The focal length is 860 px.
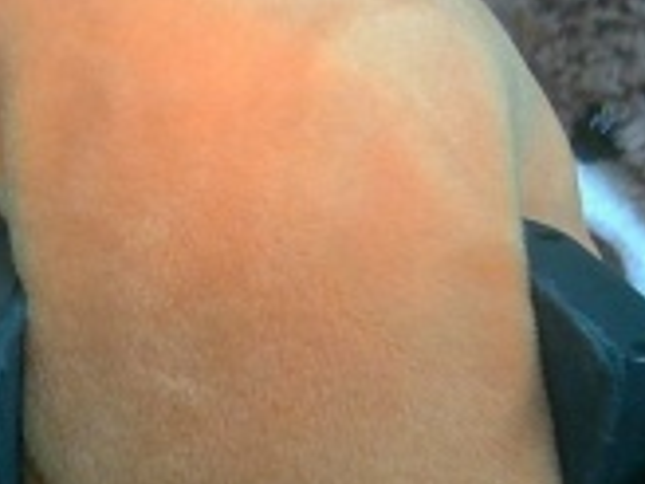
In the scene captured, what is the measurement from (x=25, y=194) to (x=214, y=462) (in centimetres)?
3.1

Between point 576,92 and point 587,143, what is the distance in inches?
0.42

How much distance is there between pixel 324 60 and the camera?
83mm

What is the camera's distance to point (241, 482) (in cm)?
7.3

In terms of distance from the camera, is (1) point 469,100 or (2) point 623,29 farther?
(2) point 623,29

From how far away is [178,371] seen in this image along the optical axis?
0.074 meters

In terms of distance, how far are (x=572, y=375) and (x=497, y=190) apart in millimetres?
19

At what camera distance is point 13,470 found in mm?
74

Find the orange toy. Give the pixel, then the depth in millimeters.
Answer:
(218, 171), 78 millimeters

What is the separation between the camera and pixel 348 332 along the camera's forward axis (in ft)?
0.253

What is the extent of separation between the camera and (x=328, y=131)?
81 millimetres

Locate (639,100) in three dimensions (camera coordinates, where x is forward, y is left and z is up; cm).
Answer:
(17.2, -5.8, 2.7)

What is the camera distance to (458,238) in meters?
0.084

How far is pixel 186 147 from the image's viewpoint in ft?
0.258

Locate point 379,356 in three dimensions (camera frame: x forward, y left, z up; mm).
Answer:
(78, -5, -10)

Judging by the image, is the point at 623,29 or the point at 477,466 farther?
the point at 623,29
